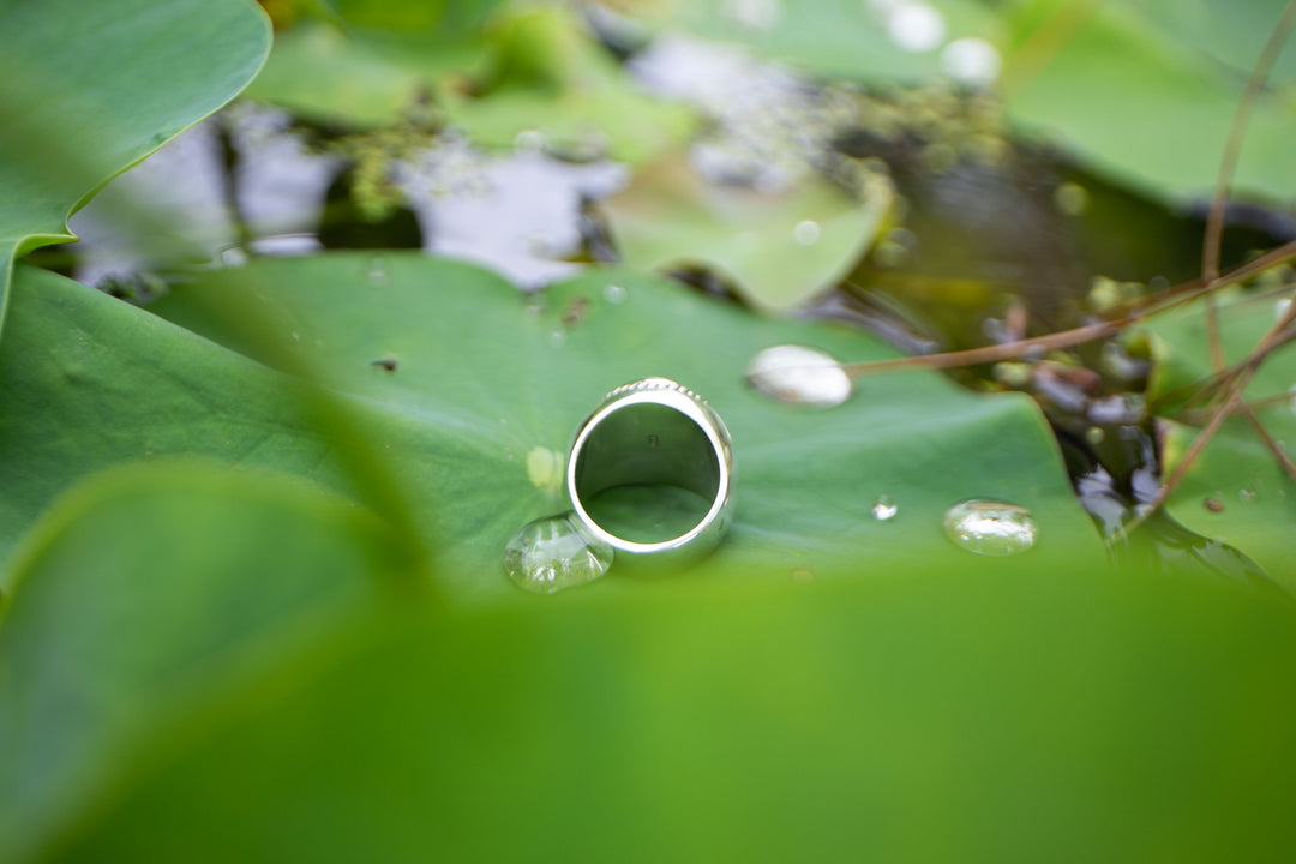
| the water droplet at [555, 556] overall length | 1.3cm |
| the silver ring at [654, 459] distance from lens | 14.1cm |
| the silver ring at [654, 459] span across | 2.3cm |
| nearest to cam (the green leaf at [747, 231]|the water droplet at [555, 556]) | the water droplet |
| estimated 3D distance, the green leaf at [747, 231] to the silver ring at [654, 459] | 8.1cm |
